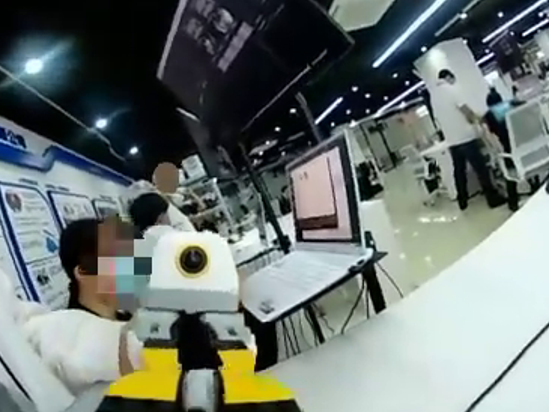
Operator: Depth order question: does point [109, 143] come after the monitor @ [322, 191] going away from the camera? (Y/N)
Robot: Y
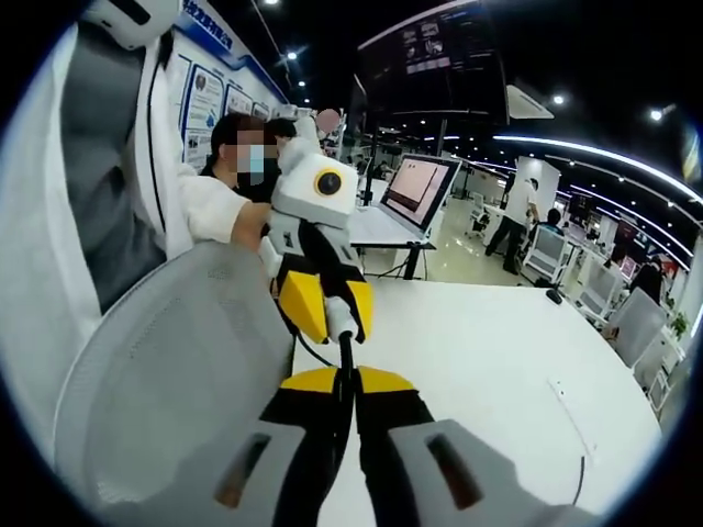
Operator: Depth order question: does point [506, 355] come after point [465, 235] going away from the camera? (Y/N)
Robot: N
